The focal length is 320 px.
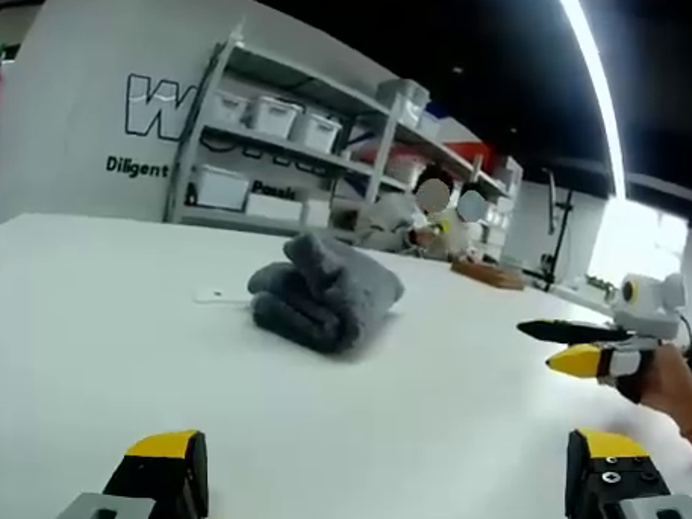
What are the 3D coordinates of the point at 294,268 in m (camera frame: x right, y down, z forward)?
(-0.053, 0.009, 0.327)

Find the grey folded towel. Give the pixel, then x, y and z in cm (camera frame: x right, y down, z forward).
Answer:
(321, 288), at (-2.2, 2.6, 29.5)

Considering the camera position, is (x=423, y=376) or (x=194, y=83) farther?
(x=194, y=83)

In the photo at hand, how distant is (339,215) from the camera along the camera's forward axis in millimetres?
3101

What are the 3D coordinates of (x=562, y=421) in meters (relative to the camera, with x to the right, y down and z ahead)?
(0.206, 0.153, 0.228)

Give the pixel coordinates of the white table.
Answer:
(76, 326)

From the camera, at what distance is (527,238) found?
5.26 m

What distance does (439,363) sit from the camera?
32.2cm

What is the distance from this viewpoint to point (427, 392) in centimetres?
25.6

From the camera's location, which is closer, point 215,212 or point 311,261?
point 311,261

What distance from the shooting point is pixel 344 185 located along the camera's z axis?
320.2 centimetres

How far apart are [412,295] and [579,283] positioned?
10.384 feet

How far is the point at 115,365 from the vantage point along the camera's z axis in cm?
17.8

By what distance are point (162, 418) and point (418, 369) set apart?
23.6 cm

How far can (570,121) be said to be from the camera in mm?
3104

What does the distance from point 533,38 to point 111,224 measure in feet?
10.61

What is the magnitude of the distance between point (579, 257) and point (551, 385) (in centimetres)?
594.8

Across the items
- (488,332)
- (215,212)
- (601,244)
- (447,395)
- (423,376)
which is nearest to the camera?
(447,395)

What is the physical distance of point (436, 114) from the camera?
3917 millimetres
